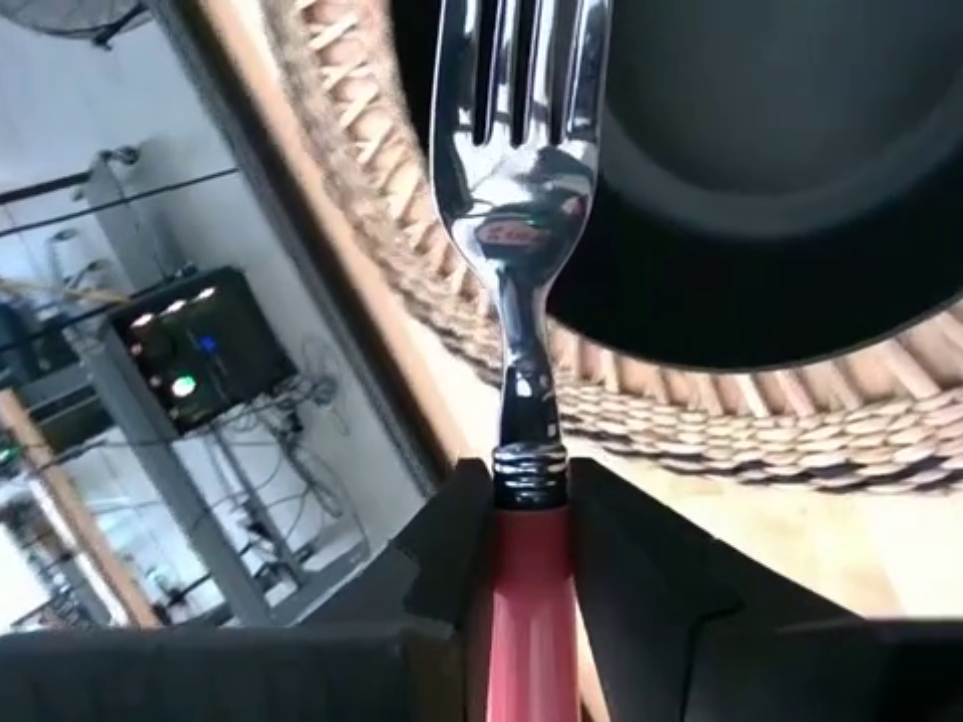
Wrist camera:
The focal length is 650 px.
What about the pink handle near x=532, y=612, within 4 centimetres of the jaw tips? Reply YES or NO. YES
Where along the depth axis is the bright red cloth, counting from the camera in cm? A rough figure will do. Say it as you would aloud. bright red cloth not visible
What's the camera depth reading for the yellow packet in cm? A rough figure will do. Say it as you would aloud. not in view
